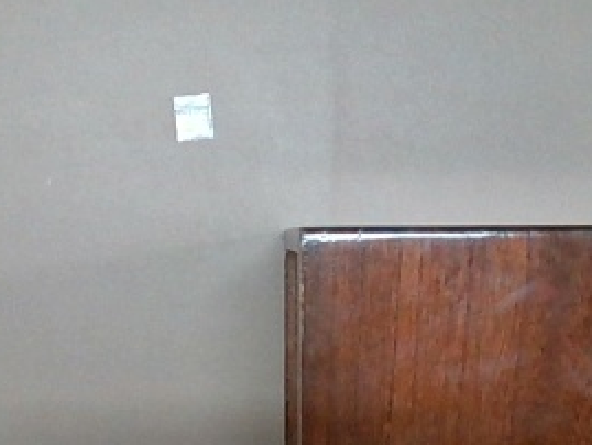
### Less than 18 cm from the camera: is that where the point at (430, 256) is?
No.

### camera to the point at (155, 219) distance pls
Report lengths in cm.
57 cm.

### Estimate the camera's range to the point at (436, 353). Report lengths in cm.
37 cm.

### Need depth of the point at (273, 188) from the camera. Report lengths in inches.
23 in.

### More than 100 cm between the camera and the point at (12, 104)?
No.

